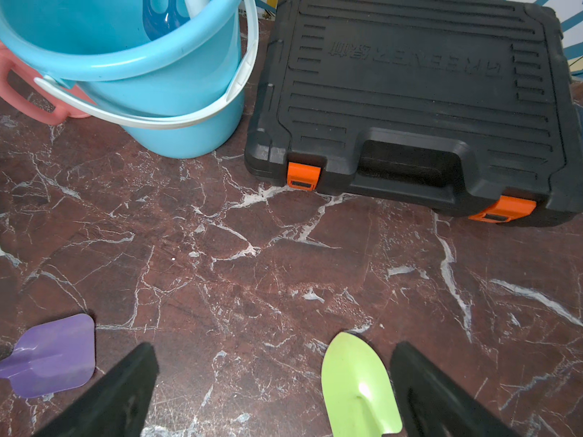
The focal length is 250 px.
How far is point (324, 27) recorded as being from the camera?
0.32 metres

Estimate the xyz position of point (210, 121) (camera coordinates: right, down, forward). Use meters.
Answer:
(-0.091, -0.101, 0.266)

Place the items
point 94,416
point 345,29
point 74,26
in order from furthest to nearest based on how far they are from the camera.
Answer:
point 345,29 > point 74,26 > point 94,416

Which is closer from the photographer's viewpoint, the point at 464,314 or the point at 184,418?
the point at 184,418

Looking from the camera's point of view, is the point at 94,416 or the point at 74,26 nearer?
the point at 94,416

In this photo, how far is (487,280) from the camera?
32.0cm

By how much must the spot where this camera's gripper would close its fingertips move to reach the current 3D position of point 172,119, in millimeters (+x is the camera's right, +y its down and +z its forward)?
(-103, -135, 122)

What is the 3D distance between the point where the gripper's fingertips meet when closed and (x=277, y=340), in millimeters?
209

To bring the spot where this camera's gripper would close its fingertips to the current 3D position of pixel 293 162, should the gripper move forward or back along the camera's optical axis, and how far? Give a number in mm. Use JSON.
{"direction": "forward", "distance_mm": 180}

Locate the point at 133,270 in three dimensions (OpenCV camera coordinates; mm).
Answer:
(-202, 61, 298)

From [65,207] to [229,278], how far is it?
247mm

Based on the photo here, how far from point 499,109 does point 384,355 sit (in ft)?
0.94

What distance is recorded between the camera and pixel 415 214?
0.34m

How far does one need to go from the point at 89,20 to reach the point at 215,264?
0.985 feet

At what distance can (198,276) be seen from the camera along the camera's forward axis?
0.30 meters

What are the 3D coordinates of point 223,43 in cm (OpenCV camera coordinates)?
(-6.2, -14.7, 21.6)

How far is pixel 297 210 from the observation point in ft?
1.08

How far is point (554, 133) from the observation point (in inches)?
11.28

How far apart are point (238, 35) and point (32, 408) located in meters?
0.44

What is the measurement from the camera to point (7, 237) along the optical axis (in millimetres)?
299

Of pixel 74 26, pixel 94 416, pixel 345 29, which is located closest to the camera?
pixel 94 416

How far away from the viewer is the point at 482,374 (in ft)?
0.95

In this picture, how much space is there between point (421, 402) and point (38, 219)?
0.45 metres

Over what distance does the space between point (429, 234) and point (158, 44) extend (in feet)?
1.13

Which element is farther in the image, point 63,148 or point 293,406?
point 63,148

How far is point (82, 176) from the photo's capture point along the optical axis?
328 mm

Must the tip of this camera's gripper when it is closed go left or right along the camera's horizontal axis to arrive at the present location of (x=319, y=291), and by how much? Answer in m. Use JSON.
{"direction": "right", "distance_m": 0.040}
